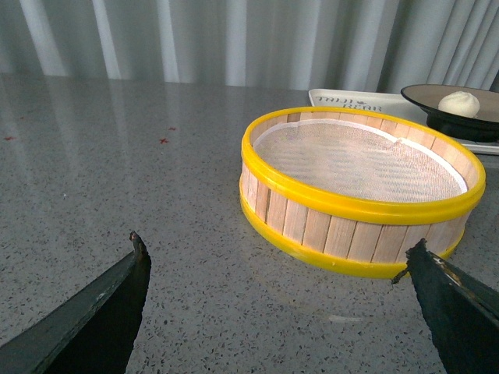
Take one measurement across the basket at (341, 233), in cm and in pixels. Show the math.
Real size: about 18.3 cm
Edge pixels: (242, 166), (467, 217)
Size in the image = sqrt((467 - 242)^2 + (217 - 166)^2) = 231 px
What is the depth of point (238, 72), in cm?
70.3
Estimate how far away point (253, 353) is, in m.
0.184
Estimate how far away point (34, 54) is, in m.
0.724
